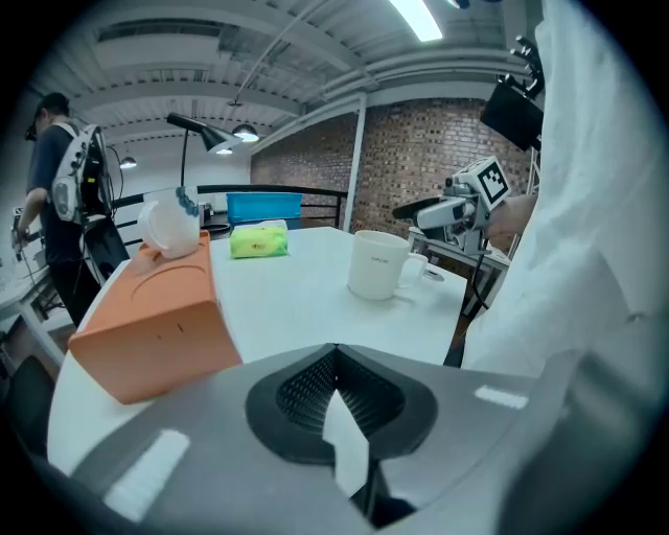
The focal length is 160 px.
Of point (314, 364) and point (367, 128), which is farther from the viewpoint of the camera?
point (367, 128)

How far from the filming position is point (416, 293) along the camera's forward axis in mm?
292

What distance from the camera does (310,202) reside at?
321.0 cm

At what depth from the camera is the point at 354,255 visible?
0.25 meters

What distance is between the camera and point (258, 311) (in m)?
0.20

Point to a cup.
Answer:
[168, 225]

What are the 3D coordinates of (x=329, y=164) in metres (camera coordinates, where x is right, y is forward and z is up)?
(-0.089, 2.657, 1.913)

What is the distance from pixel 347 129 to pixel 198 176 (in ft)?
14.95

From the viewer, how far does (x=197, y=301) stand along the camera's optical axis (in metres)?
0.09

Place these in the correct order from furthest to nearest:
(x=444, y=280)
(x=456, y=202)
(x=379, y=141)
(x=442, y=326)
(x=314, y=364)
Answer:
(x=379, y=141)
(x=444, y=280)
(x=442, y=326)
(x=456, y=202)
(x=314, y=364)

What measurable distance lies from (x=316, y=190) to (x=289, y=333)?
2.21 meters

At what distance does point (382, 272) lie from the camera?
22.7 cm

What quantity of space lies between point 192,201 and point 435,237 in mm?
400

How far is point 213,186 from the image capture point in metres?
1.20

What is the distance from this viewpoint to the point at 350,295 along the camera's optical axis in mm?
264

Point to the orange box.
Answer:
(158, 325)

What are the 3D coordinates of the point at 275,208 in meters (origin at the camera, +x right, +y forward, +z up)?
(-0.330, 0.823, 0.325)

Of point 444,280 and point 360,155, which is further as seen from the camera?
point 360,155

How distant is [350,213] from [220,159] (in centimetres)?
490.9
